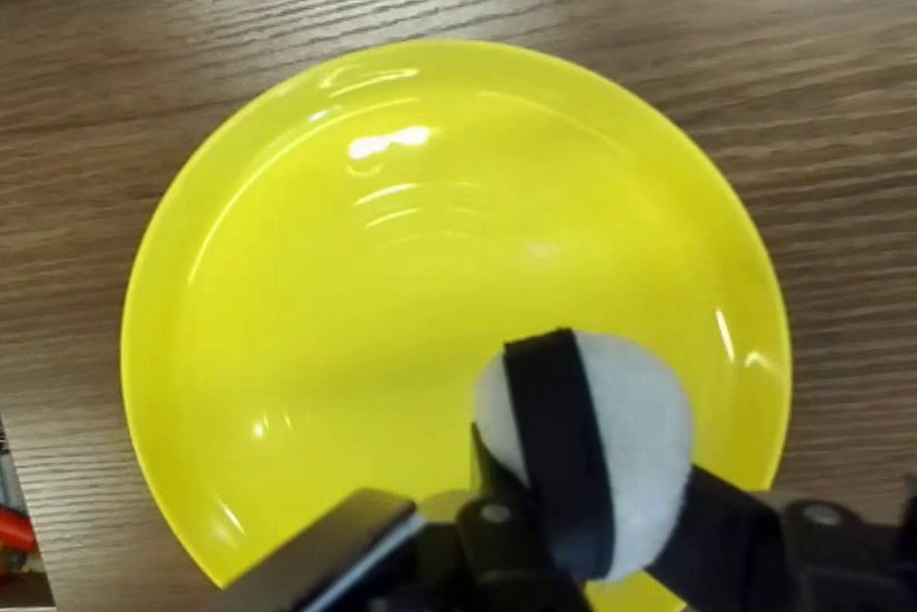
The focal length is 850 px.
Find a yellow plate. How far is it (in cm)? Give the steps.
Pixel: (333, 308)
Edges: (120, 348), (758, 235)
Apparent span = sqrt((758 - 120)**2 + (348 - 235)**2) = 648 px
Physical span ~ 18.5 cm
Distance = focal length * physical span / apparent span = 850 * 18.5 / 648 = 24.3 cm
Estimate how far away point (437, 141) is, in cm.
24.5
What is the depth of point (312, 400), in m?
0.271
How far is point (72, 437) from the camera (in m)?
0.291
